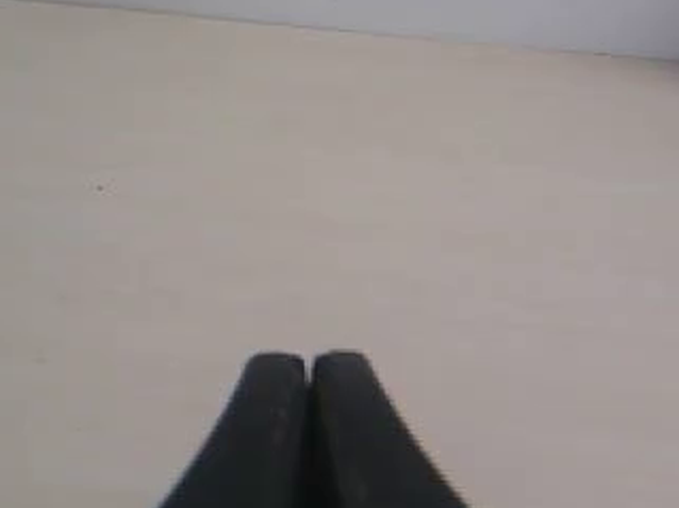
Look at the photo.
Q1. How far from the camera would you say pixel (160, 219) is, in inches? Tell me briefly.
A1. The depth of pixel (160, 219) is 19.0 in.

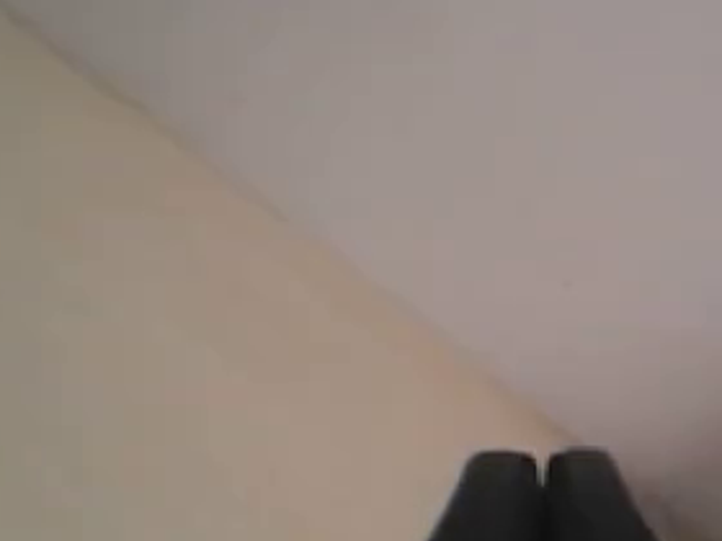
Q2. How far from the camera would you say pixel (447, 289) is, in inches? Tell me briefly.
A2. The depth of pixel (447, 289) is 28.2 in.

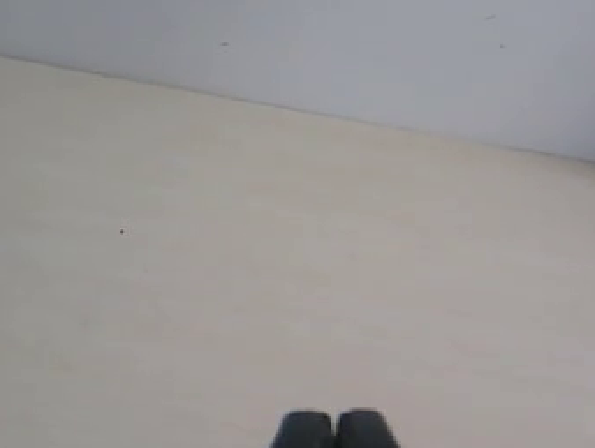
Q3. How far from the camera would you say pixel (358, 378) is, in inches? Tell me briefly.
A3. The depth of pixel (358, 378) is 16.3 in.

